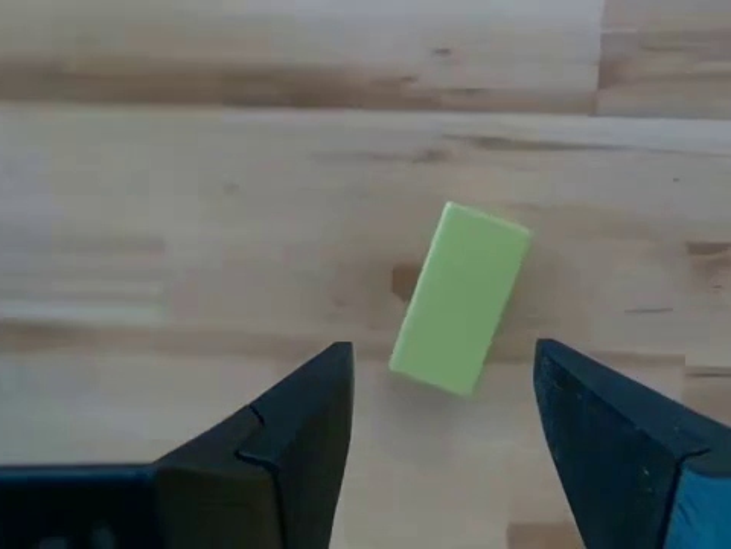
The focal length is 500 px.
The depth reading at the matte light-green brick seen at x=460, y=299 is 16.4 centimetres.
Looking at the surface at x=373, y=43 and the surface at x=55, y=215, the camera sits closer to the surface at x=373, y=43.
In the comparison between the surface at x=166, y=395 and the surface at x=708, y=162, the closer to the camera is the surface at x=708, y=162.
